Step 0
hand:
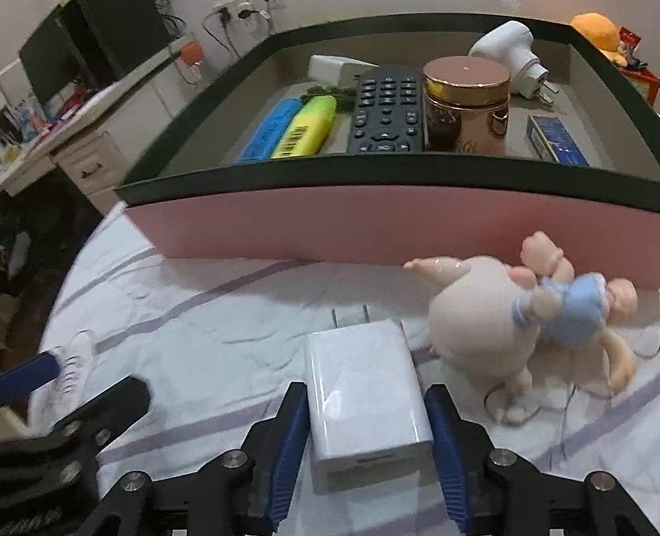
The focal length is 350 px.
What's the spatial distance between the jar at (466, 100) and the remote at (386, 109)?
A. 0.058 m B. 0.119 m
A
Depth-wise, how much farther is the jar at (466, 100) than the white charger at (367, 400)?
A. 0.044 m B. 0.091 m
A
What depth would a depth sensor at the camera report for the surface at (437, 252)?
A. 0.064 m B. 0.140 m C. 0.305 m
B
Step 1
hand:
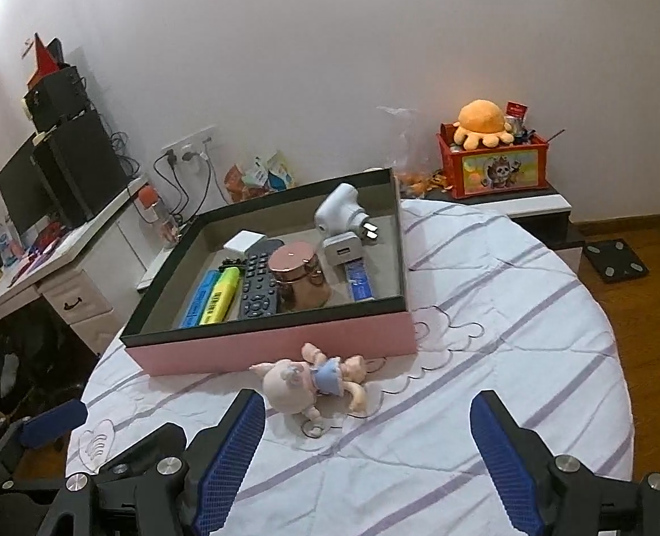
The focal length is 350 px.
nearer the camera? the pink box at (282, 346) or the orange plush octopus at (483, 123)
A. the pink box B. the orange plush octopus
A
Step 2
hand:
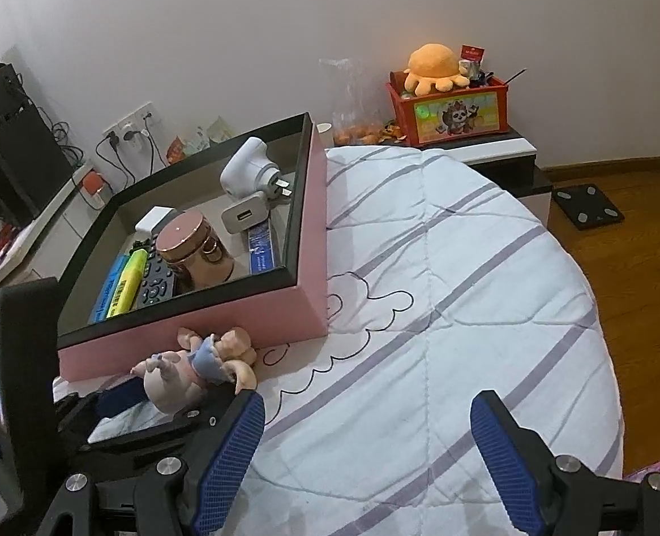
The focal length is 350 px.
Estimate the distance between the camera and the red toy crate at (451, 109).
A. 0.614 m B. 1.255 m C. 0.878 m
C
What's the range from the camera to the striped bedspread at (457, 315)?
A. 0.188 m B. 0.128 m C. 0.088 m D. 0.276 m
A
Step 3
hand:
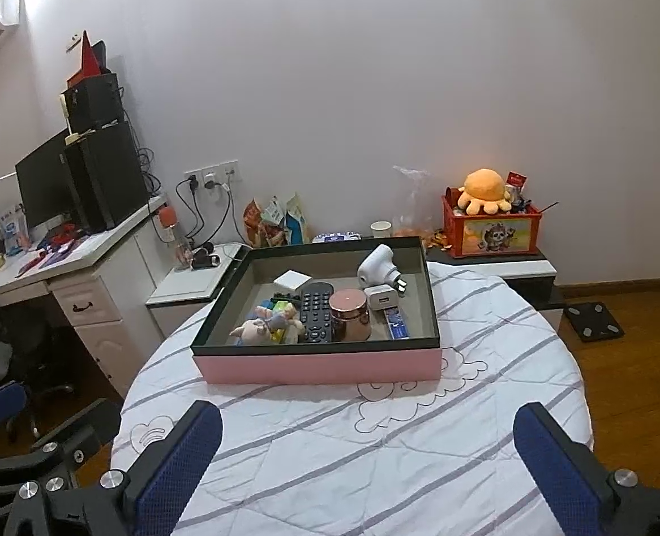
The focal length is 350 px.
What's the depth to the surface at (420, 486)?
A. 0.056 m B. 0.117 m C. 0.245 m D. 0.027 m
C
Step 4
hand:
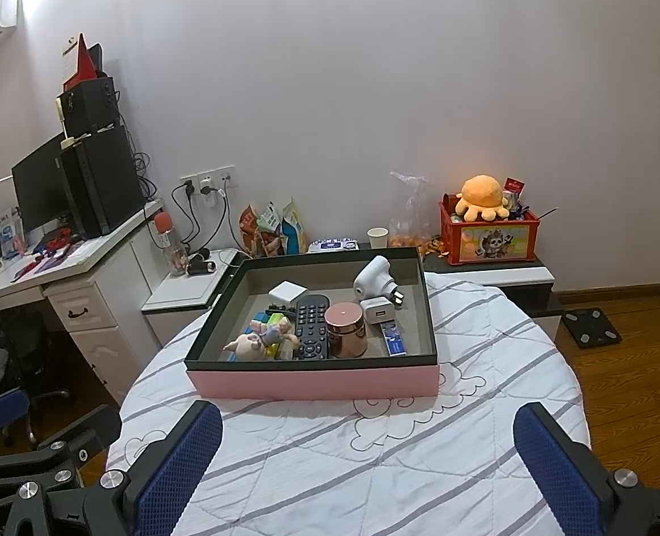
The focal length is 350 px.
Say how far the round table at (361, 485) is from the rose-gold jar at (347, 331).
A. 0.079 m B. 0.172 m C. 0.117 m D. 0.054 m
B
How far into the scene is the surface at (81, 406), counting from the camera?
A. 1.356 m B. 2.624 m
A
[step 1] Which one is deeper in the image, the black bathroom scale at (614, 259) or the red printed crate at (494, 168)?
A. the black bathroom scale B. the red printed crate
A
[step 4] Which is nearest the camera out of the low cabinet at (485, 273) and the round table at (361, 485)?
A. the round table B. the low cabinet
A
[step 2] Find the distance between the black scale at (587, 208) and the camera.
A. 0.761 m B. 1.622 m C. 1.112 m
C
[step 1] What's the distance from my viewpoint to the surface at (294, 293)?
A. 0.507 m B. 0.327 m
B
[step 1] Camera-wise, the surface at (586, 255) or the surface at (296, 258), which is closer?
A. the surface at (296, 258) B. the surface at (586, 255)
A
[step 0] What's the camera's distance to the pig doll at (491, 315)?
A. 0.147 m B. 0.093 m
B
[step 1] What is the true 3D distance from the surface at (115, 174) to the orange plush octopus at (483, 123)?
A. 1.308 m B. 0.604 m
A
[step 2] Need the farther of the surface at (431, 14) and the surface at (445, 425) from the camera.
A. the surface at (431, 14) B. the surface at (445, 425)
A
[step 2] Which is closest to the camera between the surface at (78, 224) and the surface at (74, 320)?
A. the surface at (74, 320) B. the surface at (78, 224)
A
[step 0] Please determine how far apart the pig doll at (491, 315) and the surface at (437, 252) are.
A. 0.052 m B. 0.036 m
A
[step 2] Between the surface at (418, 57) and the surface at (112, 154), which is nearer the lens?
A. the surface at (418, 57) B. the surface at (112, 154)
A
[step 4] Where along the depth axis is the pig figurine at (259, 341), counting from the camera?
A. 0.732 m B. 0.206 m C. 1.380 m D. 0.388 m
D
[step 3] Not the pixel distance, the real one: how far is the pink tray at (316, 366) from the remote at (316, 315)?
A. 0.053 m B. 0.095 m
B
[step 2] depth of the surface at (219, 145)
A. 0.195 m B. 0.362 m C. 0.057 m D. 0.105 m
B
